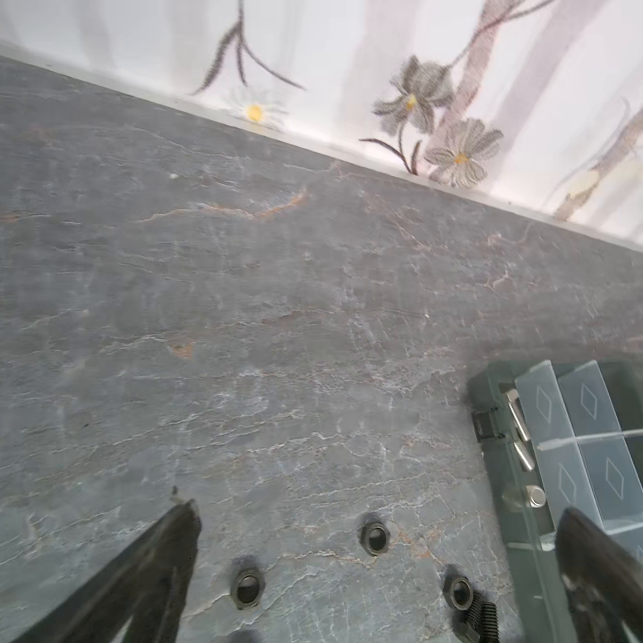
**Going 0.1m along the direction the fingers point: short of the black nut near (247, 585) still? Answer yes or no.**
no

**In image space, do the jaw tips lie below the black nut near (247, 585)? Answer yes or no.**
no

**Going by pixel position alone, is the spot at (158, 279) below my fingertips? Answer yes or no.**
no

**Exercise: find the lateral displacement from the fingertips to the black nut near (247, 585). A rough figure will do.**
left: 9cm

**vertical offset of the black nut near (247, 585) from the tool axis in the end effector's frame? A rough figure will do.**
down: 18cm

